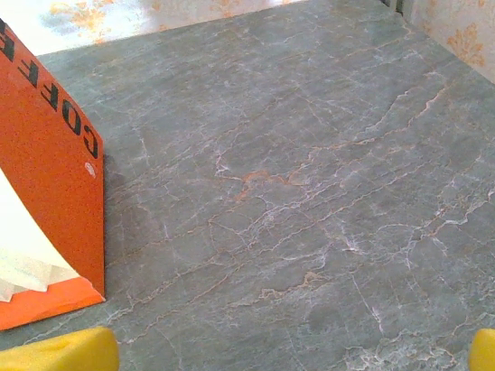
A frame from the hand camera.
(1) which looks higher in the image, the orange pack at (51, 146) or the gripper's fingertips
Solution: The orange pack at (51, 146).
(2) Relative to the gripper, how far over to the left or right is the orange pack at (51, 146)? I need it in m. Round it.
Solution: Left 0.12 meters.
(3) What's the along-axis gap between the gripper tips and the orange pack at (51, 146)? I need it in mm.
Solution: Approximately 105 millimeters.
